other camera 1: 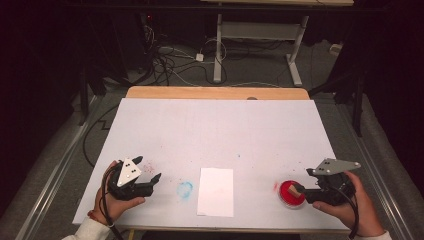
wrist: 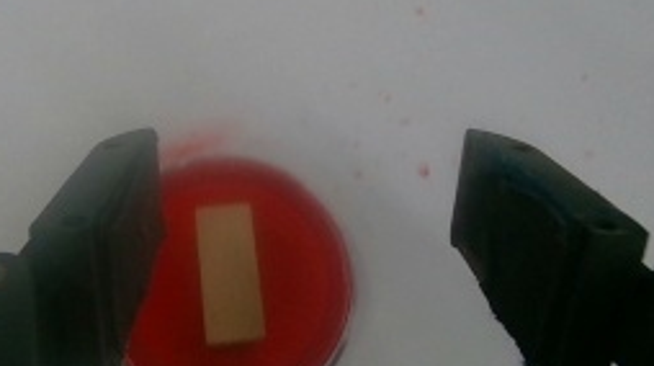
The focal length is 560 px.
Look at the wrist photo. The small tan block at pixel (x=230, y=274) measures 1.5 centimeters across.
